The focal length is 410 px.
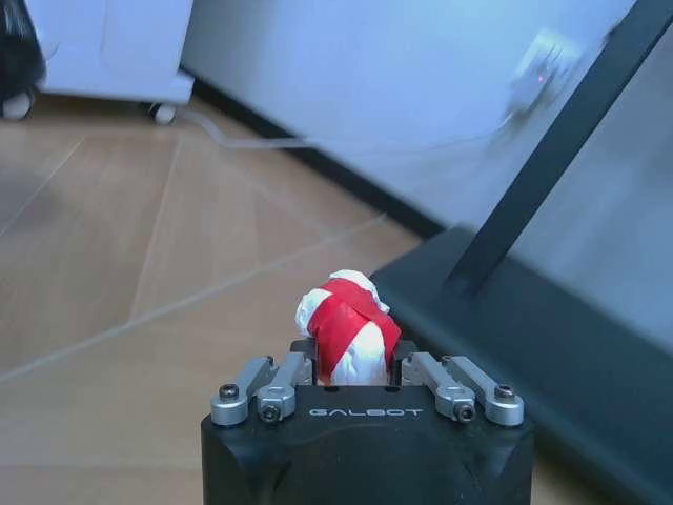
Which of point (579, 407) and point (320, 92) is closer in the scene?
point (579, 407)

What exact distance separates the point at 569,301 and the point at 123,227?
709 millimetres

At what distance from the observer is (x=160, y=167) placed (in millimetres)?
698

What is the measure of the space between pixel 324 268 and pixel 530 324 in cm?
30.3

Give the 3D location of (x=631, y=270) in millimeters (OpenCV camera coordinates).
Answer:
(538, 27, 728)

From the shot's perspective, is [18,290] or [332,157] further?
[332,157]

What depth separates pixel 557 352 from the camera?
52.2 cm

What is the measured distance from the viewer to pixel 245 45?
1015 mm

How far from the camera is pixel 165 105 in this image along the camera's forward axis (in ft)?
2.788

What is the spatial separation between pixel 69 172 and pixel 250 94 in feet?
1.884

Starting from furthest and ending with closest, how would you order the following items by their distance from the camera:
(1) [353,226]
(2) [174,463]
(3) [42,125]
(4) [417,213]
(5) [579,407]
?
(4) [417,213] → (1) [353,226] → (3) [42,125] → (5) [579,407] → (2) [174,463]

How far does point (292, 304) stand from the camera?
53.2 cm

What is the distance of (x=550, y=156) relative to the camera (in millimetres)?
496

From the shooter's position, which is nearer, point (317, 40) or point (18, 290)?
point (18, 290)

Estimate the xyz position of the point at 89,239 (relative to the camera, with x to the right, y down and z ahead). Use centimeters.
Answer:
(-28.1, -1.9, 47.7)

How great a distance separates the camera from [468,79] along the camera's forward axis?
2.581ft

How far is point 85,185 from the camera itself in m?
0.564

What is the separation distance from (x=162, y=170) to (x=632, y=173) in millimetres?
800

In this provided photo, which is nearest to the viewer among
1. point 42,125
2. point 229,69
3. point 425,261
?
point 425,261

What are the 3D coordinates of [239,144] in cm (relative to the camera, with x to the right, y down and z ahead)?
(-21.0, -25.5, 94.3)

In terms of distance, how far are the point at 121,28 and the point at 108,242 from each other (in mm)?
404

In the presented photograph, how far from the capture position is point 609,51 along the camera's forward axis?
0.464 metres

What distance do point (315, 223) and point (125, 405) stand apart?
1.615 ft
